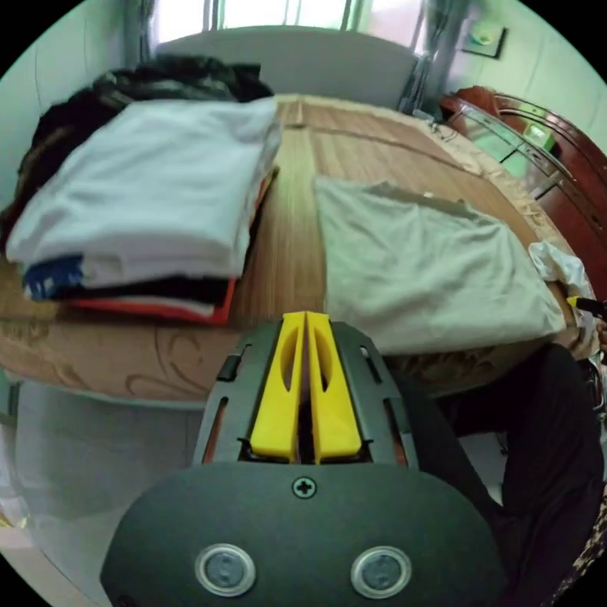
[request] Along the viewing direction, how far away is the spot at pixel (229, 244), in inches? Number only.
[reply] 6.4
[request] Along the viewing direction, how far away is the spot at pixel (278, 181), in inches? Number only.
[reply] 17.9
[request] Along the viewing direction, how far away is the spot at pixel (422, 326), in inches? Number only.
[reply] 11.1
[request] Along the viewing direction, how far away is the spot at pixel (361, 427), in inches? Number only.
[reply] 2.5
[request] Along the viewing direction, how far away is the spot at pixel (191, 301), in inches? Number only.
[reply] 7.7
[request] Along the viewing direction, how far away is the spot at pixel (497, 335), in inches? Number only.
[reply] 11.4
